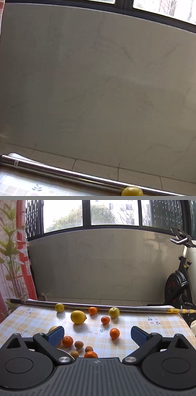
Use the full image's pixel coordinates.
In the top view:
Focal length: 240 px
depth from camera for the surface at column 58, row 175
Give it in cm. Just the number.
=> 53.2
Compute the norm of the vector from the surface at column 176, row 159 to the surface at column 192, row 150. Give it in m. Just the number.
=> 0.128
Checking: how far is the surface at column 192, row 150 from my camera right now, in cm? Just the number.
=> 150.9
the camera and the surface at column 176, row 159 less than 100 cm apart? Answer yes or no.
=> no
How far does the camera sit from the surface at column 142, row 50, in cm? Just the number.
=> 140.4
